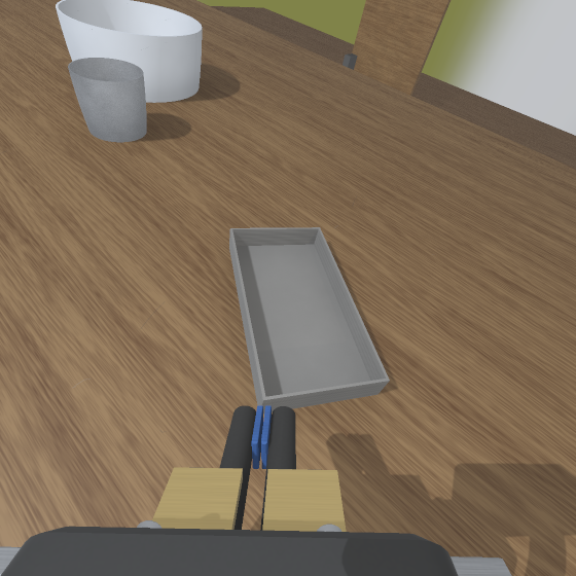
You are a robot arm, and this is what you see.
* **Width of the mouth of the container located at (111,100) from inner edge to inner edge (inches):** 2.6 inches
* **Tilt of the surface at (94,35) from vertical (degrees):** 1°
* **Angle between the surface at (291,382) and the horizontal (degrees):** 0°
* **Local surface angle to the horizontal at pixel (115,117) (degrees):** 85°
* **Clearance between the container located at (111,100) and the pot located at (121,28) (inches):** 1.8 inches
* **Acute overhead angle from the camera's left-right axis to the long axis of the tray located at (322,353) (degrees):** 76°
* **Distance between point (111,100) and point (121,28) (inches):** 10.9 inches
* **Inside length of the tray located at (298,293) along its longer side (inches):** 5.5 inches
